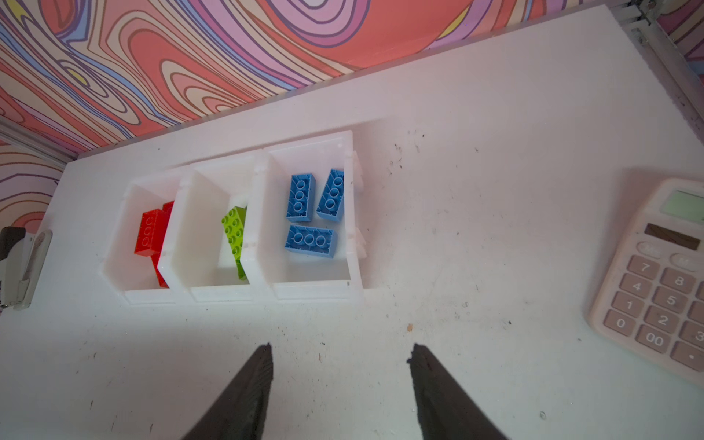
- Would the fingertips stop short of being level with the blue lego located at (331, 206) if the gripper moved 0.33 meters the way it points?
A. No
B. Yes
- A
- For the red lego located at (155, 219) to end up at the blue brick located at (306, 240), does it shift right or left?
A. left
B. right
- B
- Pretend the robot grabs the red lego located at (155, 219) and brings it to the blue lego located at (331, 206). Does the gripper carry it left or right in the frame?
A. left
B. right
- B
